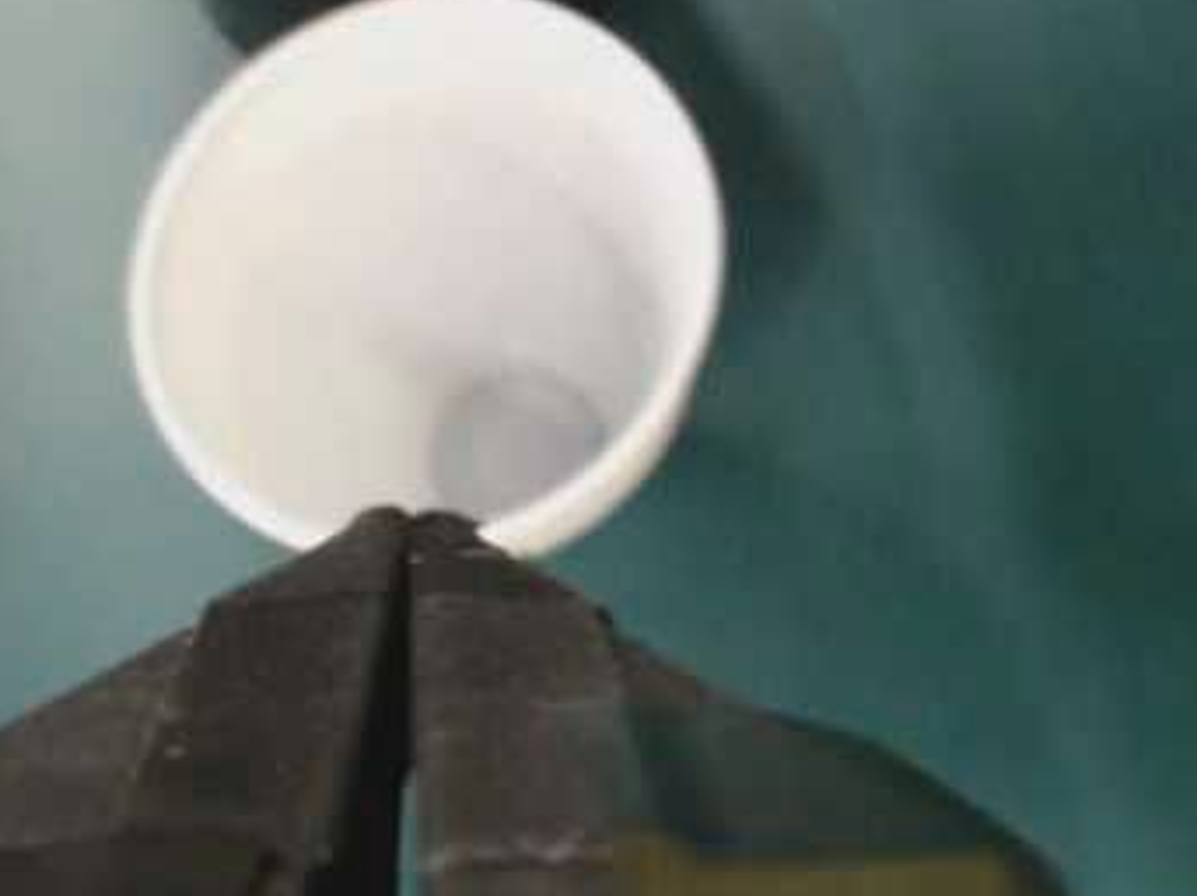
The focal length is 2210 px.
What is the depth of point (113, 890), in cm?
6.6
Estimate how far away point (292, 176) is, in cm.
31.2
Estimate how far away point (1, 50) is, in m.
0.392
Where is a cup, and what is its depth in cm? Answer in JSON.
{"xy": [428, 250], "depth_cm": 33.6}
